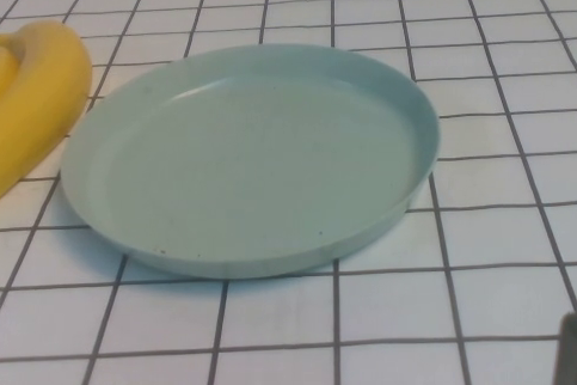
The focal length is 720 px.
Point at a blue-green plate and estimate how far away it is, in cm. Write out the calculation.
Pixel: (246, 160)
Opposite edges: (61, 179), (439, 145)
Size in the image = sqrt((439 - 61)^2 + (179 - 145)^2) = 380 px
Actual size ≈ 19.4 cm
Depth = focal length * actual size / size in the image = 720 * 19.4 / 380 = 36.8 cm
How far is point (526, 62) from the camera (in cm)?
48.1
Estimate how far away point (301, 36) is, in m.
0.529
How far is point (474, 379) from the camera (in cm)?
28.3
